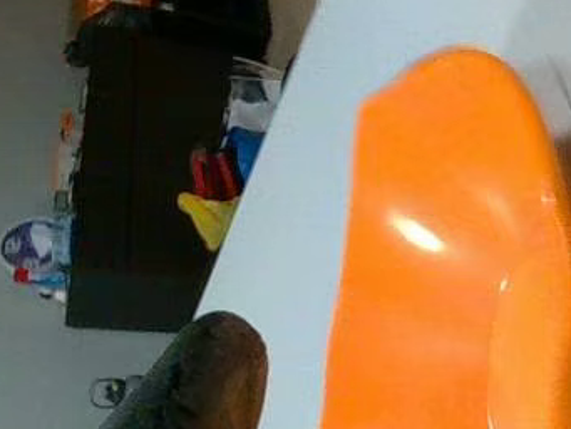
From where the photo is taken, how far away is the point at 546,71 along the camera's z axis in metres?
0.265

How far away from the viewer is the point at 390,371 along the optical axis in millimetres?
274

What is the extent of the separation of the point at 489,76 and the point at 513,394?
119 millimetres

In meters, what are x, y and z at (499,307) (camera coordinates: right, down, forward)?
(0.080, 0.034, 0.244)

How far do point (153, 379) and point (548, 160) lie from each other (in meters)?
0.104

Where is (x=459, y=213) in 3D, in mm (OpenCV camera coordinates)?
(63, 0, 240)

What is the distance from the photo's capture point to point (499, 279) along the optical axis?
240 mm

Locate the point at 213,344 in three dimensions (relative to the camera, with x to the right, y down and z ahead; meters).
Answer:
(-0.009, 0.017, 0.091)

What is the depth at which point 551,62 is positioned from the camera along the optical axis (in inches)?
10.28

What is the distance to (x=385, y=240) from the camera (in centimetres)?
27.1

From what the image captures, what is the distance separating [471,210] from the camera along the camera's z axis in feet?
0.768

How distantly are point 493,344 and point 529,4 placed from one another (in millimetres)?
143

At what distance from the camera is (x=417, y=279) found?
267 millimetres

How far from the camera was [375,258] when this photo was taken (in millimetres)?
275

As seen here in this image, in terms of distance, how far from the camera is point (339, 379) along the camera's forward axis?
285mm
